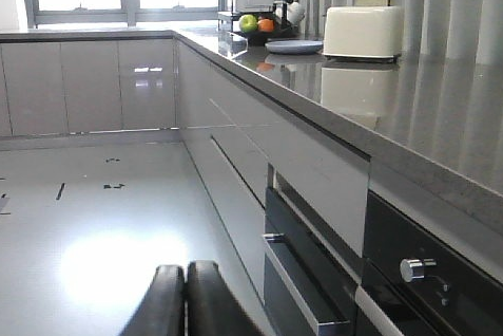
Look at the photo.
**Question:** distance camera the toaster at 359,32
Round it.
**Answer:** Around 156 cm

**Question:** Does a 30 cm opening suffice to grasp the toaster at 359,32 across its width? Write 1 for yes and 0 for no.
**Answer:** 1

